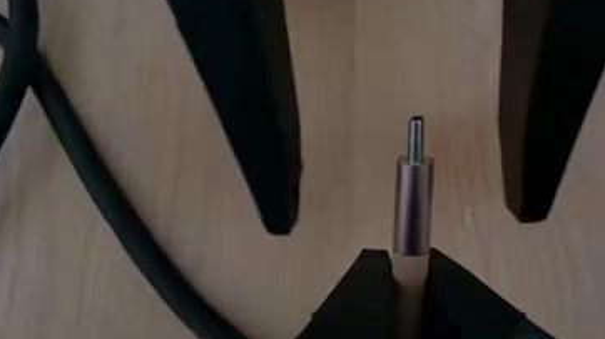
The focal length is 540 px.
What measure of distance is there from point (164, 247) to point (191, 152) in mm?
34

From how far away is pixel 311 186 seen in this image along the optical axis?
18.8 cm

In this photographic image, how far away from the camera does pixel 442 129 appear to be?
0.620 ft

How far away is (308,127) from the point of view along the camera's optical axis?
194mm

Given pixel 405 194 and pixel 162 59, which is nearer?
pixel 405 194

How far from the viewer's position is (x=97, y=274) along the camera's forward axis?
188 mm

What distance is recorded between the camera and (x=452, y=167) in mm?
185

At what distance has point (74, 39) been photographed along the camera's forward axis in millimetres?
213

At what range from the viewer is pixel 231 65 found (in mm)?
87

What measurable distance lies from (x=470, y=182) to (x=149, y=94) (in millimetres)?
120

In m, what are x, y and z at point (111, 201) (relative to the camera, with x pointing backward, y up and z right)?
(-0.188, -0.011, -0.064)

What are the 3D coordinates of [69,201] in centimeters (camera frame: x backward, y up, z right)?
(-19.6, -1.1, -8.1)

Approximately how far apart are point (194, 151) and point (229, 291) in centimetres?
5.1

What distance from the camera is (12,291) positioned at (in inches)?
7.45

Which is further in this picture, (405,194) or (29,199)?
(29,199)

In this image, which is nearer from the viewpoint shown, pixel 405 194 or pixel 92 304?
pixel 405 194
